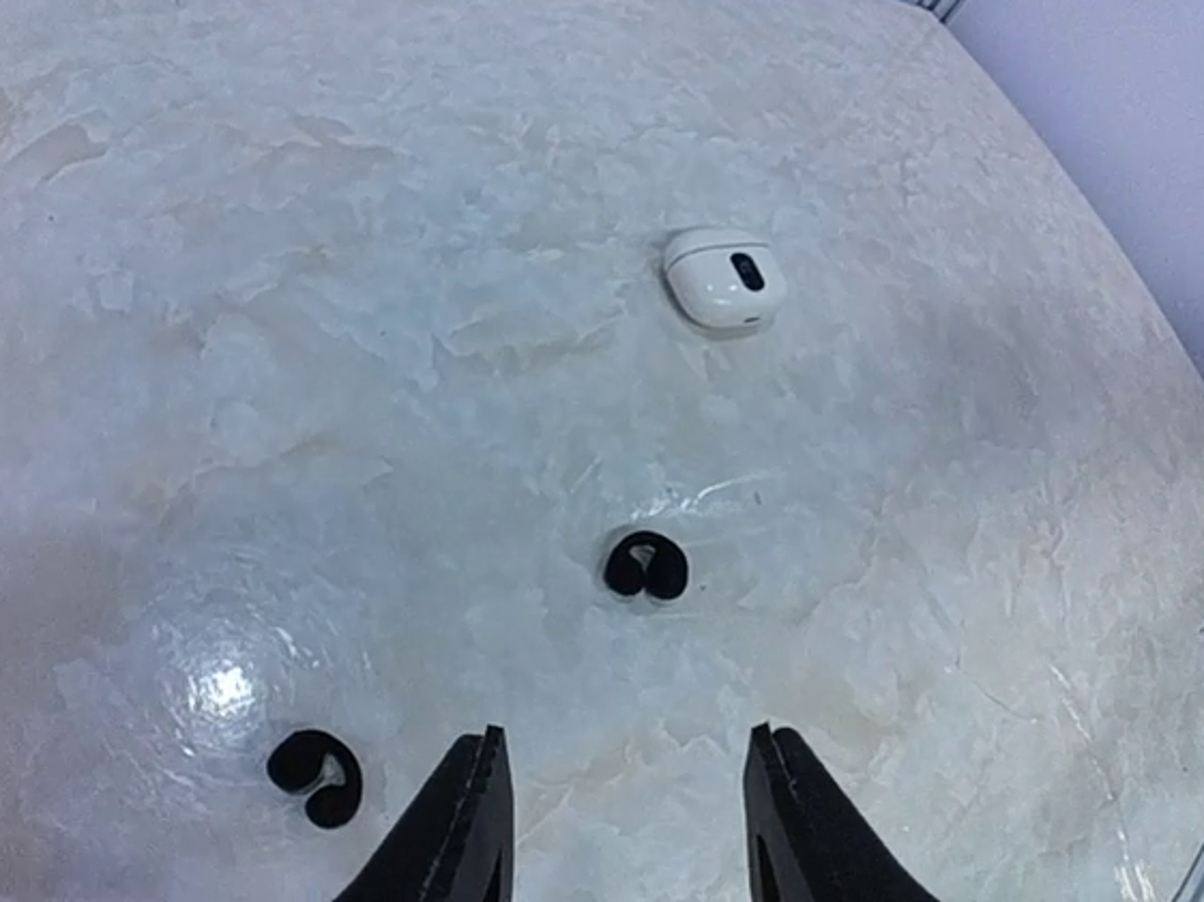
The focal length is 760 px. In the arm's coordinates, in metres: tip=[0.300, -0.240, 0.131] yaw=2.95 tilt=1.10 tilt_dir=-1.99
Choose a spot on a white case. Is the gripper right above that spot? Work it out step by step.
White case: at (720, 278)
Where the gripper would land: (454, 799)
Error right in the image ≈ 0.084 m
Error up in the image ≈ 0.195 m
Image right, in the arm's axes = (cos(yaw), sin(yaw)) = (cos(2.95), sin(2.95)) = (-0.982, 0.190)
Image up, in the arm's axes = (-sin(yaw), cos(yaw)) = (-0.190, -0.982)
Move = error right × image right + error up × image up = 0.084 × (-0.982, 0.190) + 0.195 × (-0.190, -0.982) = (-0.120, -0.176) m
Target = tip + move = (0.300, -0.240) + (-0.120, -0.176) = (0.180, -0.416) m
Length of the move = √((-0.120)² + (-0.176)²) = 0.213 m
Lined up (within 0.02 m)? 0.213 ≥ 0.02, so no
